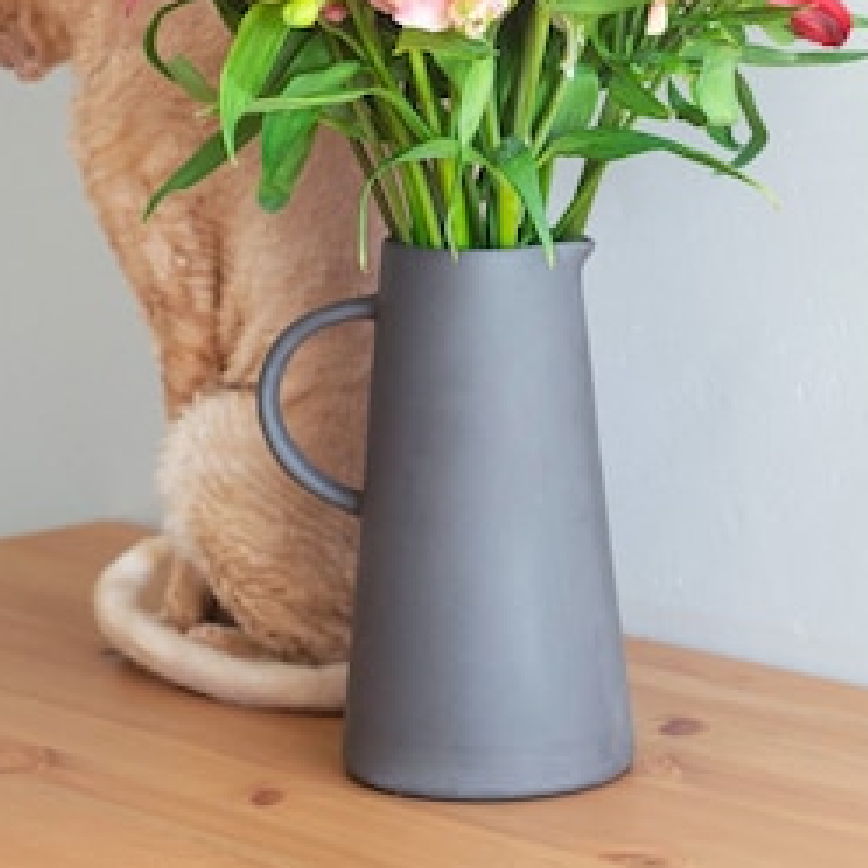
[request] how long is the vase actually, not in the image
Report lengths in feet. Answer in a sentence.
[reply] That's around 0.7 feet.
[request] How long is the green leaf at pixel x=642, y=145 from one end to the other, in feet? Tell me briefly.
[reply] Roughly 0.3 feet.
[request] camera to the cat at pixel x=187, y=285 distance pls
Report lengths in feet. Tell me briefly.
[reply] 5.4 feet from the camera.
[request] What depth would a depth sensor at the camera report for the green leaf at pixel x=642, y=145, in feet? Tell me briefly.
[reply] Maybe 4.8 feet.
